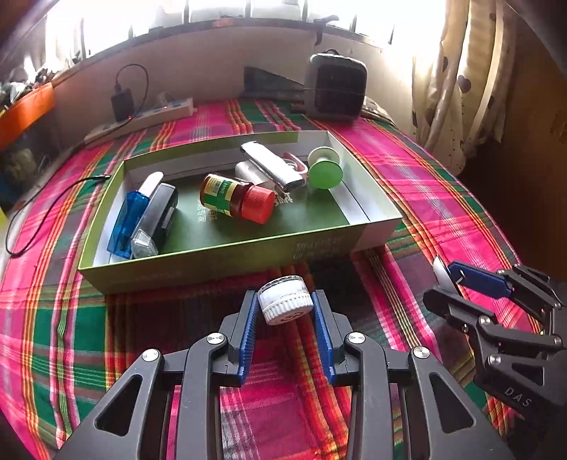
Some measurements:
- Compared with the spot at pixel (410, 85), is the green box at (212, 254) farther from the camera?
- Nope.
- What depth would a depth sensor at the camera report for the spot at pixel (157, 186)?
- About 172 mm.
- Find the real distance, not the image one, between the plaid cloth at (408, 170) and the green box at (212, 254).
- Straight line: 296 mm.
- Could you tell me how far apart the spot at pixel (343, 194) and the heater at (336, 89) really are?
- Around 243 mm, point to point.
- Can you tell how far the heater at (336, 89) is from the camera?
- 310 mm from the camera.
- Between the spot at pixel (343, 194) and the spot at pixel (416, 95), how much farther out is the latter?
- Estimated 182 mm.
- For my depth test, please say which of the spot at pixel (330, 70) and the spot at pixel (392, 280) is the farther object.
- The farther one is the spot at pixel (330, 70).
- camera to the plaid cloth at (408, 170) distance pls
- Close to 274 mm.
